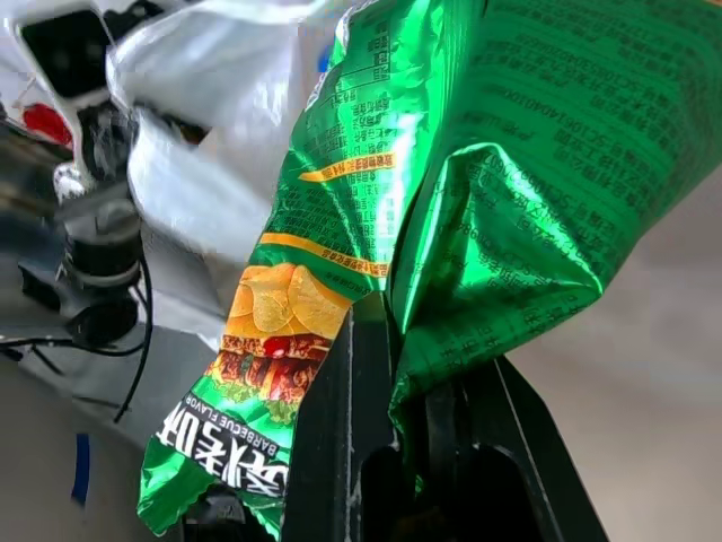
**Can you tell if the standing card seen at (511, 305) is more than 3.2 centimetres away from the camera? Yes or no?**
not found

**I want to know how far the foil seen at (473, 147) is from the spot at pixel (448, 373).**
3.3 centimetres

